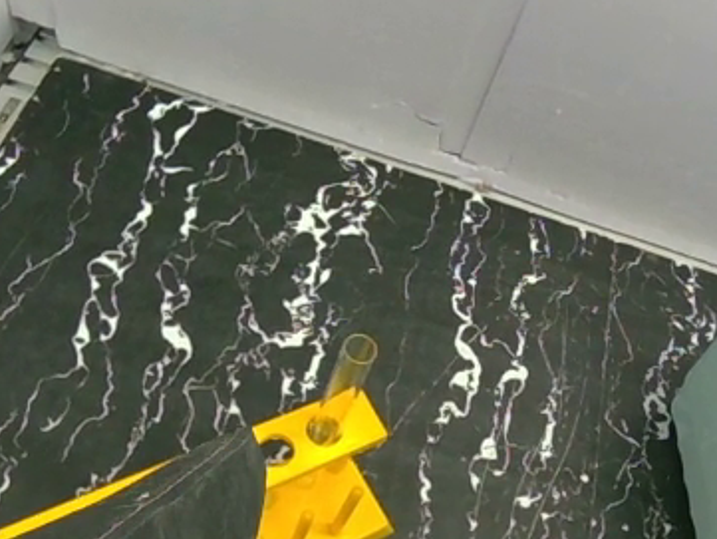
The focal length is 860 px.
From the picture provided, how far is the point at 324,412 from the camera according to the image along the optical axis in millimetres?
528

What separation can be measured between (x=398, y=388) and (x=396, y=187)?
0.202 metres

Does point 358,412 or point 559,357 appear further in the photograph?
point 559,357

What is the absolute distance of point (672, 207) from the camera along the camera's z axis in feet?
2.592

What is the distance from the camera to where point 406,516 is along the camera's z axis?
60.2 cm

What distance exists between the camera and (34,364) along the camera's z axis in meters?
0.623

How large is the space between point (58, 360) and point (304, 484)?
0.192 metres

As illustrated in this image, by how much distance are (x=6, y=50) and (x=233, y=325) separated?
338 millimetres

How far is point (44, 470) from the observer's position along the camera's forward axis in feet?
1.906

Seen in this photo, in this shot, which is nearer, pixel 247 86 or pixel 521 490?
pixel 521 490

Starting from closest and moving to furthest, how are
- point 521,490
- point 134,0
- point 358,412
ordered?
point 358,412 → point 521,490 → point 134,0

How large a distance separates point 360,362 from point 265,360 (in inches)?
8.46

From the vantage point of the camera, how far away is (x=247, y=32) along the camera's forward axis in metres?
0.765

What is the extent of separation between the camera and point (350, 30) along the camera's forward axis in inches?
29.08

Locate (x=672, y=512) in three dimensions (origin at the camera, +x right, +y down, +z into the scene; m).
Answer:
(0.248, 0.192, 0.638)

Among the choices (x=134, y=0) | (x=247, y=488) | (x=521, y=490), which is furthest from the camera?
(x=134, y=0)

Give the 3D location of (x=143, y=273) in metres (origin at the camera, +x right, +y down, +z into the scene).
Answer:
(-0.156, 0.005, 0.682)

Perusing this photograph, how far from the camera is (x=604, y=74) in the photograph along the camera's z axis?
70.6cm

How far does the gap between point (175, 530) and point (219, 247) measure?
604mm

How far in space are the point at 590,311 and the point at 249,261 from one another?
294mm

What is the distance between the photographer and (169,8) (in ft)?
2.516

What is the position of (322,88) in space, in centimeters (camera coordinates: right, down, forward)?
(-2.7, -15.8, 79.1)

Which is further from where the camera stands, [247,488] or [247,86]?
[247,86]
